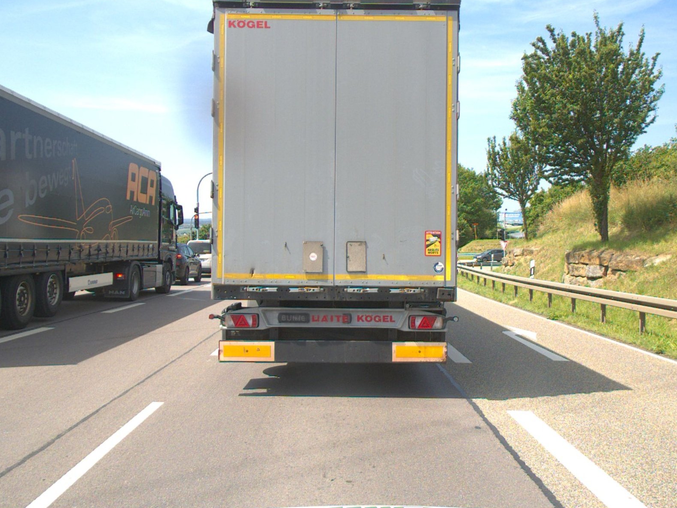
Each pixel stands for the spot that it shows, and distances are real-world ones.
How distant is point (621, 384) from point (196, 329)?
781 cm

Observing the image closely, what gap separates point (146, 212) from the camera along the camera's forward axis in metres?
20.1

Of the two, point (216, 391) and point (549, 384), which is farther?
point (549, 384)

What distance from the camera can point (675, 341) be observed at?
11732 mm

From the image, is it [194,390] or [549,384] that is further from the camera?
[549,384]

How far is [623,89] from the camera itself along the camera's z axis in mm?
20739

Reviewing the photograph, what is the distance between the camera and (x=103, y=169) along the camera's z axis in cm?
1619

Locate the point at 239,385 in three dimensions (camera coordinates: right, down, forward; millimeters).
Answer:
(-1095, 1389, 7730)

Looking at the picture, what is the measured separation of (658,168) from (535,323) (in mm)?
17368

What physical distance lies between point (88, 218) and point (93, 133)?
1.88 metres

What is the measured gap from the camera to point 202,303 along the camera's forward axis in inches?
765

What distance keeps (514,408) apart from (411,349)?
1168 millimetres

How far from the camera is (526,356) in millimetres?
10436

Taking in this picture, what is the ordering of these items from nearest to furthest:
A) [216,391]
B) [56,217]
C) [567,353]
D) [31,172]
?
[216,391], [567,353], [31,172], [56,217]

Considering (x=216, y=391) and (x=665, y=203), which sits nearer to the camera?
(x=216, y=391)

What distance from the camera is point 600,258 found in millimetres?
22118

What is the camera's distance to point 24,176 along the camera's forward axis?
40.1 feet

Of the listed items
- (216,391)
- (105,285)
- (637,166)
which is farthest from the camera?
(637,166)

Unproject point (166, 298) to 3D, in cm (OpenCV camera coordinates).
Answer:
(-515, 128, 2085)

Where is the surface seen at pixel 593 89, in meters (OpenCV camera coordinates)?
(7.66, -4.72, 20.77)

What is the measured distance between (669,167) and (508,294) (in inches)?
379

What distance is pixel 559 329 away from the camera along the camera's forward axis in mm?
14247

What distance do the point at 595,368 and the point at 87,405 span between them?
21.3 feet
